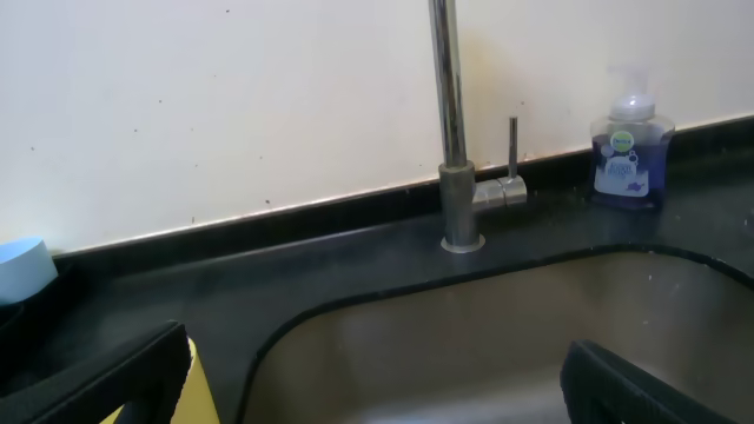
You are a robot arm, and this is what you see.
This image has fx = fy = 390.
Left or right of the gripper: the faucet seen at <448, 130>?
Right
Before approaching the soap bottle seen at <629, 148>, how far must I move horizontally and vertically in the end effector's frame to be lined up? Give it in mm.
271 millimeters to the right and 58 millimeters down
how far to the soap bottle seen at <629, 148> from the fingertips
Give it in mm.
438 millimeters
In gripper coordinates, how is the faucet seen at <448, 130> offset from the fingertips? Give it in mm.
65 millimeters to the right, 28 millimeters down and 302 millimeters forward
